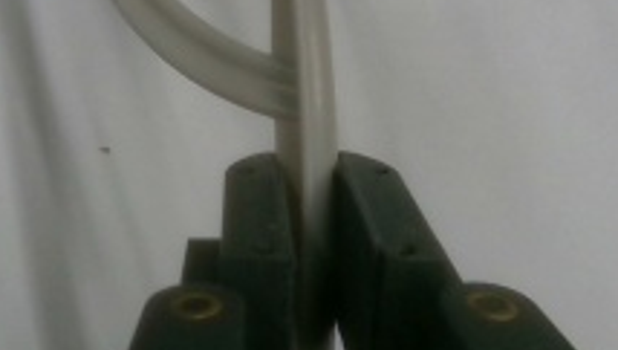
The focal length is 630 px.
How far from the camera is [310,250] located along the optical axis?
0.09 m

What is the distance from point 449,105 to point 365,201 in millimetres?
145

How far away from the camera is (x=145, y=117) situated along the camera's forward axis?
18.5cm

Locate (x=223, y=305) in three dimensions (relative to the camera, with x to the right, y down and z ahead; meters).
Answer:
(-0.009, 0.013, 0.064)

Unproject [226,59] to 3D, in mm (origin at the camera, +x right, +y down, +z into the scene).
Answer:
(-13, -17, 94)

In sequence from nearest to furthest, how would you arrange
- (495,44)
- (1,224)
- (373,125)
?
(1,224)
(373,125)
(495,44)

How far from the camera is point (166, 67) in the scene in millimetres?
189

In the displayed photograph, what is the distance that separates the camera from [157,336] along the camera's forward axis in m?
0.06

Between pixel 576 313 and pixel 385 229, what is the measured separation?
171 mm

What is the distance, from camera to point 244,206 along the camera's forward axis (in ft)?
0.27

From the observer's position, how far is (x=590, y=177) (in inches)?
9.17

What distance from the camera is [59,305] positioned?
0.17 meters

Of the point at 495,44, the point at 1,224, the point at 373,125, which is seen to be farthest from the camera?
the point at 495,44

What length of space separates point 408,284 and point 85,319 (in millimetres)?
127

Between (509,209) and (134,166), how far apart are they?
0.13 m

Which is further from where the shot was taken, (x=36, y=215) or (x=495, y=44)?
(x=495, y=44)

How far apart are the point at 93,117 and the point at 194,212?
0.04 meters

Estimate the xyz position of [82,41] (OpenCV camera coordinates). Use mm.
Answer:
(-68, -40, 182)

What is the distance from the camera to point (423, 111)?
216mm

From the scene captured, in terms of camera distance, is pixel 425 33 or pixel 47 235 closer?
pixel 47 235

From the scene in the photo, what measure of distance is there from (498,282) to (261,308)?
0.526 feet

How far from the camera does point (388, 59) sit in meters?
0.21

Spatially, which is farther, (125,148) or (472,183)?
(472,183)
